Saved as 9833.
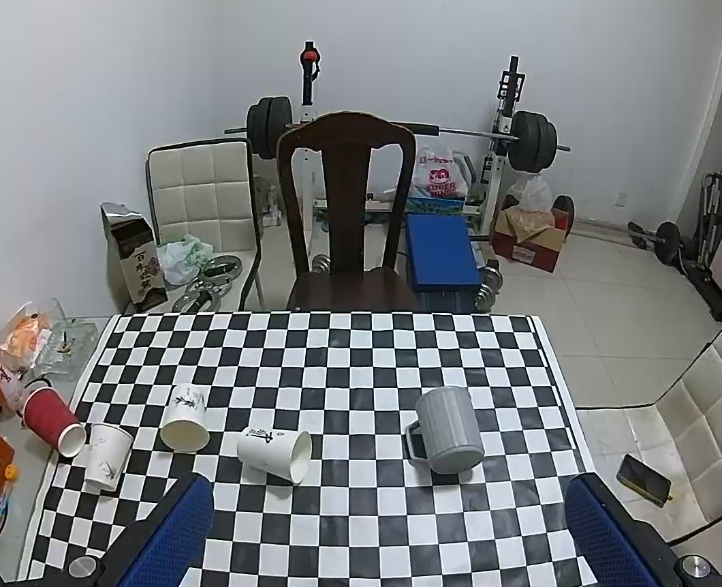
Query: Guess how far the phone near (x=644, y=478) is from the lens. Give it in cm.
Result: ~76 cm
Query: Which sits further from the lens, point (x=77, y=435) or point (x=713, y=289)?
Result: point (x=713, y=289)
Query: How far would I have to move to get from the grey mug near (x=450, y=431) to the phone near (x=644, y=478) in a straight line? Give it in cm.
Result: ~67 cm
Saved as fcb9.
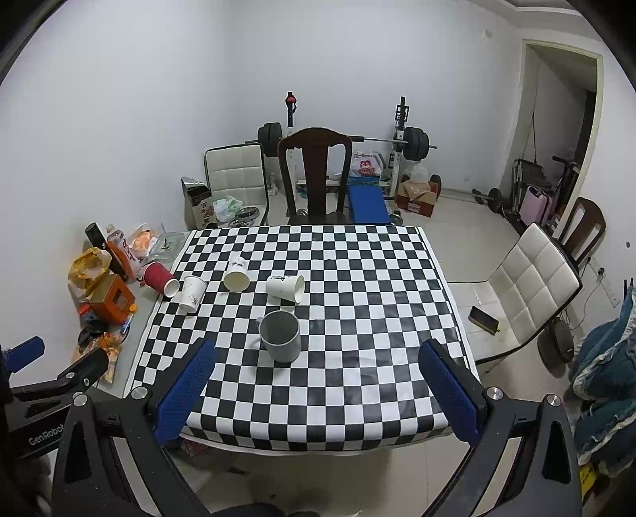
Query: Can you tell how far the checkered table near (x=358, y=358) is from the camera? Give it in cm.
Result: ~51 cm
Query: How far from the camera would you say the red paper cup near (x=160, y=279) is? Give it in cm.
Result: ~61 cm
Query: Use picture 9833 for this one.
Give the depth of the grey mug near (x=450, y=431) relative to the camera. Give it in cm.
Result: ~51 cm
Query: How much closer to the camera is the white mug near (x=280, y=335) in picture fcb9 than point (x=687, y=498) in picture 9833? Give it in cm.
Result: 20 cm
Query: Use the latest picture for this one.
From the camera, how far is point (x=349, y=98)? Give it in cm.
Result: ~182 cm
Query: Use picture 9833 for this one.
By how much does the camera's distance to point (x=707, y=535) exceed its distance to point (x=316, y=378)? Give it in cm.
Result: ~28 cm
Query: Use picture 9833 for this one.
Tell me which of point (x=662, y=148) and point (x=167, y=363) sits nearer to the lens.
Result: point (x=167, y=363)
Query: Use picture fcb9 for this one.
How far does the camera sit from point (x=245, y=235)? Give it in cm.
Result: ~83 cm
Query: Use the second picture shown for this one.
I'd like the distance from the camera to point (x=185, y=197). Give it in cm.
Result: ~119 cm
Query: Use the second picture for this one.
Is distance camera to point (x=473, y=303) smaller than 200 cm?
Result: yes
